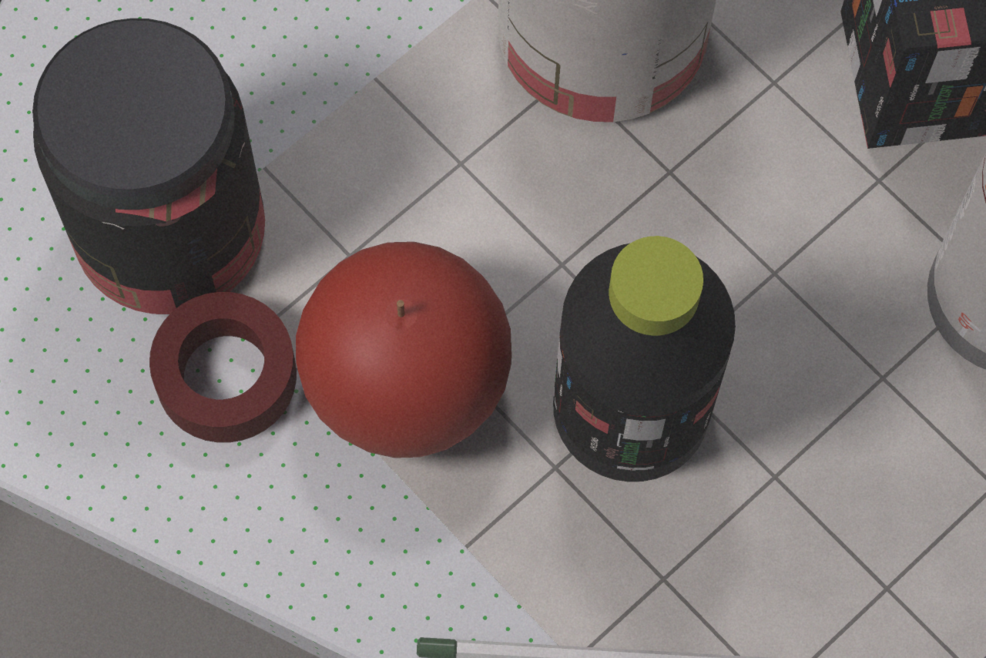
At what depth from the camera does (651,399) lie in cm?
78.0

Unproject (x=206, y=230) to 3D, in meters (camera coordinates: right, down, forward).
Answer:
(-0.102, -0.035, 0.825)

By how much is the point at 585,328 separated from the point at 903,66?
0.17 m

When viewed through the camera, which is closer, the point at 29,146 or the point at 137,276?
the point at 137,276

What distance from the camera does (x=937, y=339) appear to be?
2.909 ft

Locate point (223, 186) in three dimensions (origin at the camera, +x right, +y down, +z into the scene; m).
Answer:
(-0.094, -0.050, 0.808)

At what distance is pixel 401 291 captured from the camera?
2.672ft

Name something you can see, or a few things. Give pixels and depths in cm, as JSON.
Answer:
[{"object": "jar", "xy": [149, 163], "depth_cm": 78.8}, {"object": "bottle", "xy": [641, 358], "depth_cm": 77.0}]

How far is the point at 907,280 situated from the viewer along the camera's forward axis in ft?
2.94

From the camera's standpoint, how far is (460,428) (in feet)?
2.71

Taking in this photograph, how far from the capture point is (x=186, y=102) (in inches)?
31.36

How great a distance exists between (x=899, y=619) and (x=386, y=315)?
0.719 ft

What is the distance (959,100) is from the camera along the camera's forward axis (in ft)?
2.89

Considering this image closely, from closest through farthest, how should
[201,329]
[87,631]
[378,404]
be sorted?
[378,404] < [201,329] < [87,631]

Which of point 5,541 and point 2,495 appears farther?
point 5,541

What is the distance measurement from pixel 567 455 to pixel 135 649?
0.88 metres

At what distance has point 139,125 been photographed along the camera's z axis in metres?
0.79

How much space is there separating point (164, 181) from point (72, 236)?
7.4cm
